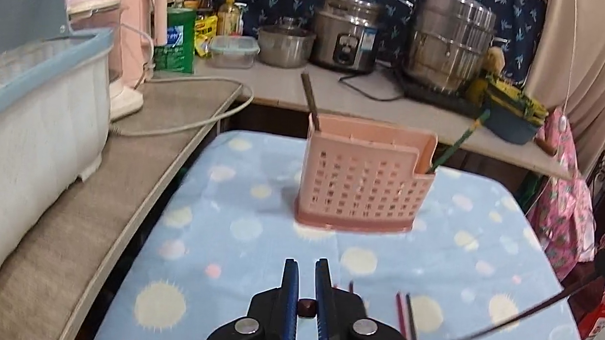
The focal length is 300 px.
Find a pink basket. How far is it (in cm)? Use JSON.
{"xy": [364, 178], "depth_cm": 38.4}
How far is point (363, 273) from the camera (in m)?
0.38
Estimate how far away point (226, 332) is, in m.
0.07
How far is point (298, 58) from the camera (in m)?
0.89
